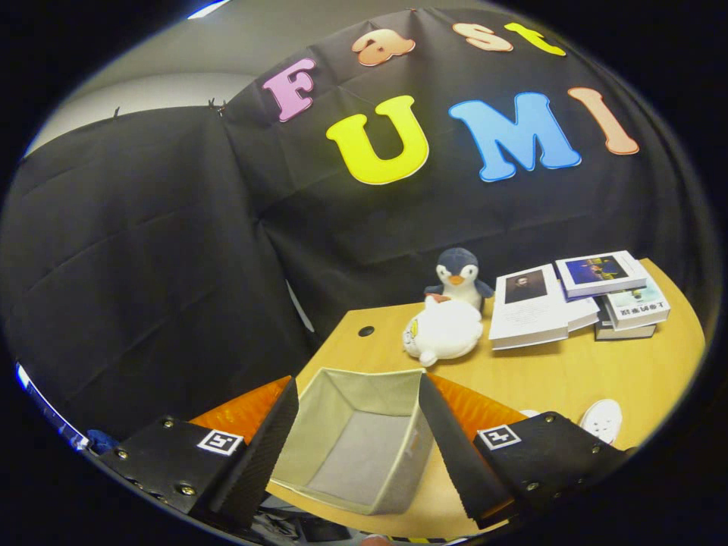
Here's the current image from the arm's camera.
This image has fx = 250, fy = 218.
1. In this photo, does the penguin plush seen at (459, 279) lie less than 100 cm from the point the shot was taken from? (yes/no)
Yes.
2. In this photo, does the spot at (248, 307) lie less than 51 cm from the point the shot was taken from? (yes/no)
No.
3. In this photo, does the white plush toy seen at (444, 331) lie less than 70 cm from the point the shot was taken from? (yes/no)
Yes.
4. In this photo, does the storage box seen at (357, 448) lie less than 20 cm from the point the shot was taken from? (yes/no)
No.
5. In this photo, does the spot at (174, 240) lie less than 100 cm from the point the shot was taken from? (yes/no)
Yes.
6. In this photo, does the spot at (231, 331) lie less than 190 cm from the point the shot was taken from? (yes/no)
Yes.
